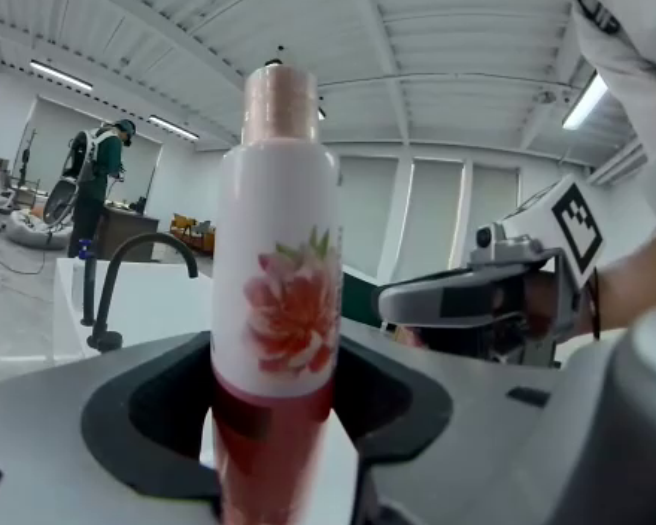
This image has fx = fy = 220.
hey which is further back, the white bottle located at (x=275, y=348) or the black faucet located at (x=106, y=296)
=> black faucet
hey which is further back, the spot at pixel (x=437, y=182) or the spot at pixel (x=163, y=46)
=> spot at pixel (x=437, y=182)
hey which is further back, the spot at pixel (x=188, y=52) or the spot at pixel (x=120, y=117)
=> spot at pixel (x=120, y=117)
hey which is further back, the spot at pixel (x=209, y=199) or the spot at pixel (x=412, y=178)
=> spot at pixel (x=209, y=199)
depth of the spot at pixel (x=351, y=212)
(in meters)
=> 4.19
Say how far the black faucet located at (x=106, y=296) is from the spot at pixel (x=351, y=212). (in meters)
=> 4.08
